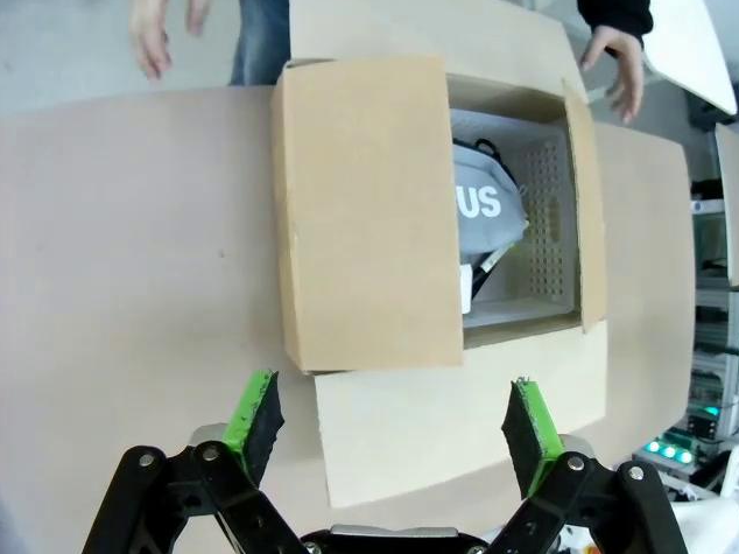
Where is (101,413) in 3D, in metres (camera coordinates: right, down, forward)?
(-0.275, 0.139, 0.357)

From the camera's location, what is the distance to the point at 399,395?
1.044ft

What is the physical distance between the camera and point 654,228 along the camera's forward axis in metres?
0.51

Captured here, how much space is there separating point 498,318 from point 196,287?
31.1 centimetres

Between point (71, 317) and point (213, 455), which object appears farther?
point (71, 317)

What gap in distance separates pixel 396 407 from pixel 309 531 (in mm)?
227

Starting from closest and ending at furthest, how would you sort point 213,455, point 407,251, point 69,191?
point 213,455, point 407,251, point 69,191

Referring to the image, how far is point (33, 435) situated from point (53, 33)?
56.15 inches

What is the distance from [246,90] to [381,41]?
152 millimetres

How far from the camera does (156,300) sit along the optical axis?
1.208ft

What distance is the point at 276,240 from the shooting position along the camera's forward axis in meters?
0.39

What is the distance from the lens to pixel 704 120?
1643 millimetres

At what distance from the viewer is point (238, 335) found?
0.39 metres

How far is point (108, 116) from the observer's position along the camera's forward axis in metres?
0.34

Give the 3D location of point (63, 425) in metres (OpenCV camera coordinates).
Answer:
(-0.325, 0.156, 0.345)

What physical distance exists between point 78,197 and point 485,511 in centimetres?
58.8

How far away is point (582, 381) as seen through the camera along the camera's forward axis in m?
0.36

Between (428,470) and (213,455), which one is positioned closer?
(213,455)

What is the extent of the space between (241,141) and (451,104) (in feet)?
0.67

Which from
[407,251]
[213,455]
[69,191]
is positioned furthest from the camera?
[69,191]

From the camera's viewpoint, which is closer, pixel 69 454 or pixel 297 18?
pixel 297 18

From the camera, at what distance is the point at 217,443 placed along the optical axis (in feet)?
0.33

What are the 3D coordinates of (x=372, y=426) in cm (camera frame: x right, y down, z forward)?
(0.2, 11.5, 31.3)
